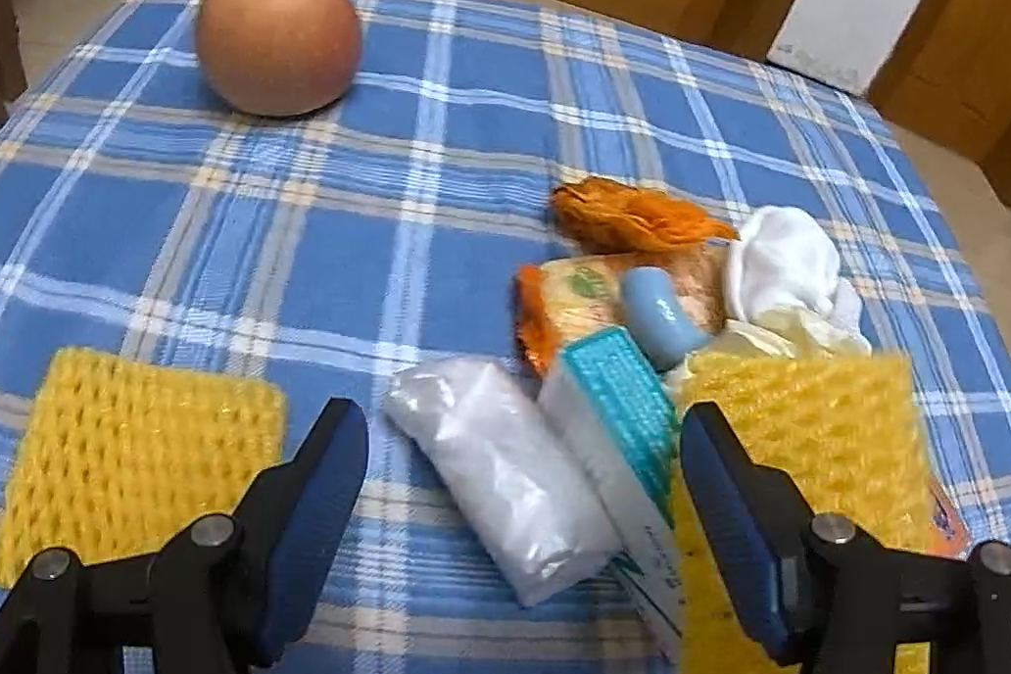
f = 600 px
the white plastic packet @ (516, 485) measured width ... 31 millimeters
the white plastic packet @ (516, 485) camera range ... 140 millimeters
